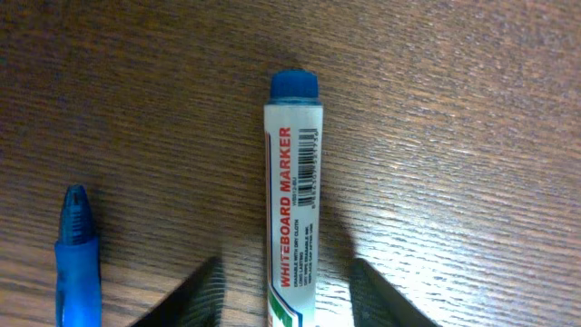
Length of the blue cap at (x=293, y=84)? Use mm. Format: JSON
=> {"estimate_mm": 12}
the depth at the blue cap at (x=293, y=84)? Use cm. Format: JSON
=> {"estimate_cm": 7.4}
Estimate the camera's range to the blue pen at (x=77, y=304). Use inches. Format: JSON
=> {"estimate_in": 3.5}
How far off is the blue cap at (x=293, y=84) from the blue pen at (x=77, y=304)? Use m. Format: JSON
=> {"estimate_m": 0.092}
